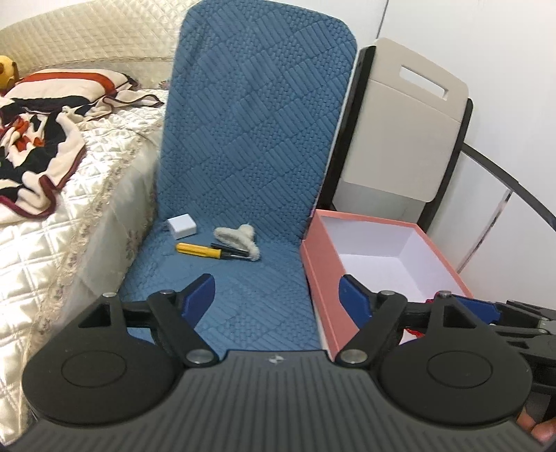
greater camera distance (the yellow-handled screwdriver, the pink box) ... The yellow-handled screwdriver
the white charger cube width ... 6.4 centimeters
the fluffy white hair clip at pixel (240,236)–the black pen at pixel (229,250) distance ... 4.1 centimeters
